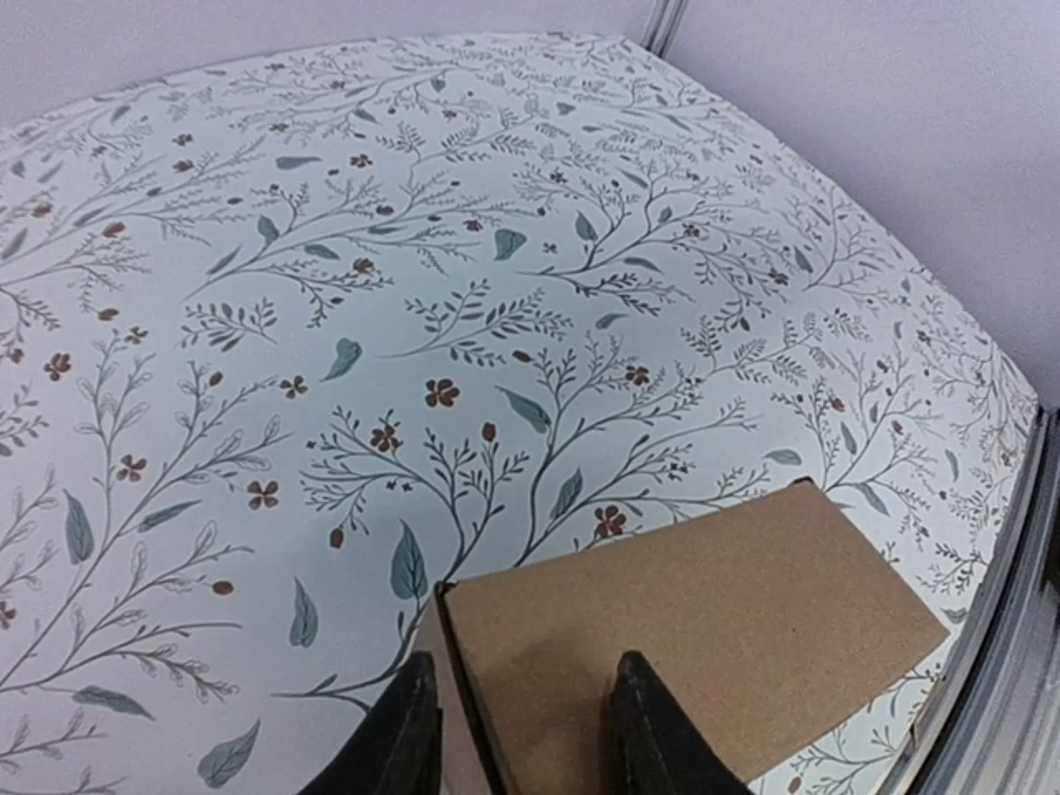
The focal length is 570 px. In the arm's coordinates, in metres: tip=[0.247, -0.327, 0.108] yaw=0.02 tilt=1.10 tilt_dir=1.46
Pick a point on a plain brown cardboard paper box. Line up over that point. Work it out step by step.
Plain brown cardboard paper box: pixel (764, 608)
Spot straight below the gripper: (524, 682)
Gap right in the image ≈ 0.054 m
Gap up in the image ≈ 0.015 m
Image right, in the arm's axes = (cos(yaw), sin(yaw)) = (cos(0.02), sin(0.02)) = (1.000, 0.020)
Image up, in the arm's axes = (-sin(yaw), cos(yaw)) = (-0.020, 1.000)
Move = gap right × image right + gap up × image up = 0.054 × (1.000, 0.020) + 0.015 × (-0.020, 1.000) = (0.054, 0.016) m
New position = tip + move = (0.247, -0.327) + (0.054, 0.016) = (0.301, -0.311) m
Distance to move = √(0.054² + 0.016²) = 0.056 m
Already lined up (within 0.02 m)? 0.056 ≥ 0.02, so no
